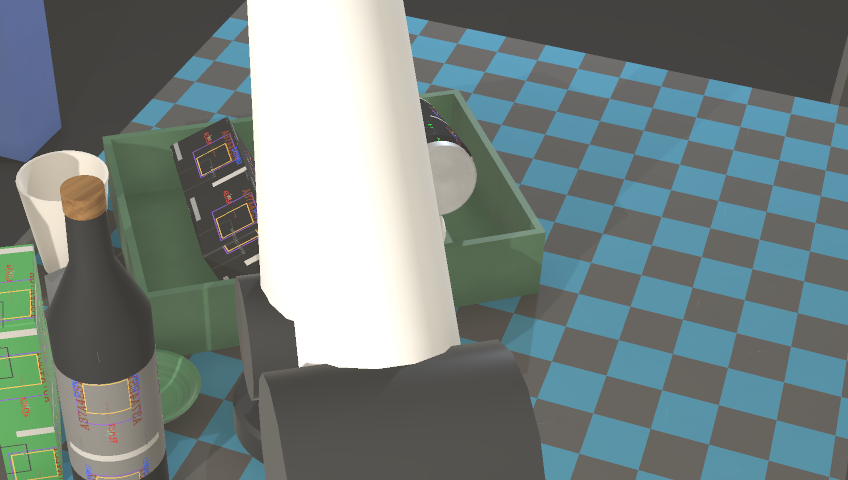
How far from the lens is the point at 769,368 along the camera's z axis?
1.280 m

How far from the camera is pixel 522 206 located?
4.380 ft

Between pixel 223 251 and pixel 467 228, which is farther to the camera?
pixel 467 228

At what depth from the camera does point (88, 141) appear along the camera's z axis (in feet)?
8.778

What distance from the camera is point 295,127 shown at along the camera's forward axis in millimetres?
691

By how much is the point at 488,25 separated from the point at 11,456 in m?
2.152

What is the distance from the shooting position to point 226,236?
4.156ft

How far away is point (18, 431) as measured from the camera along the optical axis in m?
1.089

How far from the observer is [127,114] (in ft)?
9.039

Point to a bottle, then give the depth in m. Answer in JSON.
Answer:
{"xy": [104, 351], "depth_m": 0.996}

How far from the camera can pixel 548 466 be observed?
1172mm

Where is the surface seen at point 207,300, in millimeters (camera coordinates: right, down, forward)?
(-192, 54, 1229)

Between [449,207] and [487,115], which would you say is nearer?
[449,207]

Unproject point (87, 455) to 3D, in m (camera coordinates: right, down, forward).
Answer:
(-0.260, 0.166, 1.066)

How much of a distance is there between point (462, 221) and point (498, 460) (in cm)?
84.7

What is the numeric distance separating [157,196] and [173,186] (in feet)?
0.069

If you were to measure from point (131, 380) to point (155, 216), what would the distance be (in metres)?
0.415

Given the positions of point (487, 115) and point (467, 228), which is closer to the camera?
point (467, 228)
